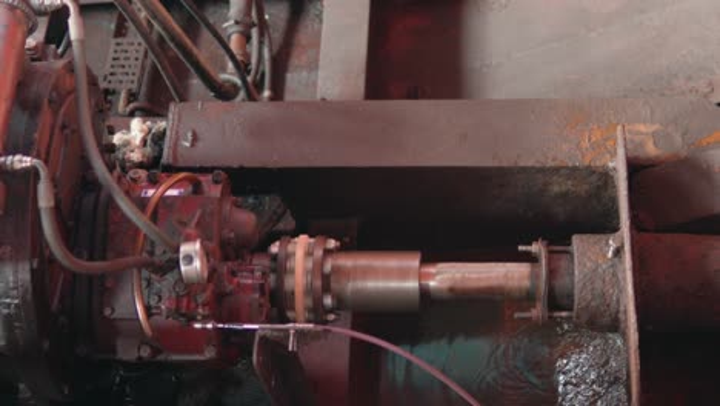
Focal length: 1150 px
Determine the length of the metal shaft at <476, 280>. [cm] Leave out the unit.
25
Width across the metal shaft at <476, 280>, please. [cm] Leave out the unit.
8
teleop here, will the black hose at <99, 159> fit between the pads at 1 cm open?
no
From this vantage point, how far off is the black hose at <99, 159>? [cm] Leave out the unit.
238
